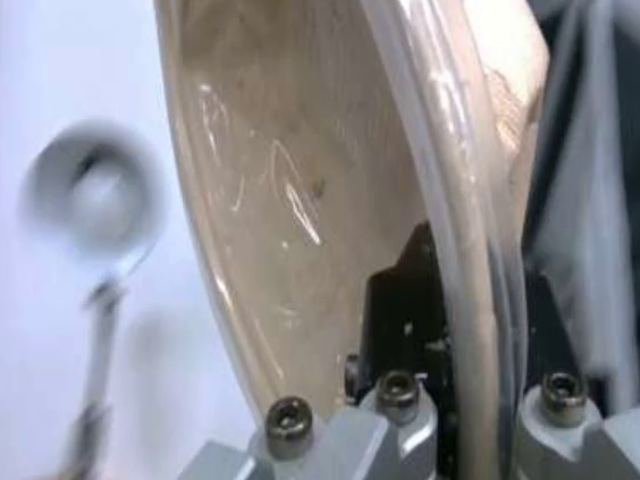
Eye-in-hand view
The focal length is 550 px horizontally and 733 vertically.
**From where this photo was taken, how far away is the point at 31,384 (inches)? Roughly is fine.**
42

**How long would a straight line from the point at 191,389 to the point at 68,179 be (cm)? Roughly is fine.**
37

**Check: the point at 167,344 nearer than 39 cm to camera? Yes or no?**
No

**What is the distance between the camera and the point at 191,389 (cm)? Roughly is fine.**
88

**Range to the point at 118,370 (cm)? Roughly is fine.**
97

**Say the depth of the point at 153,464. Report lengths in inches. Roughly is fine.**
36

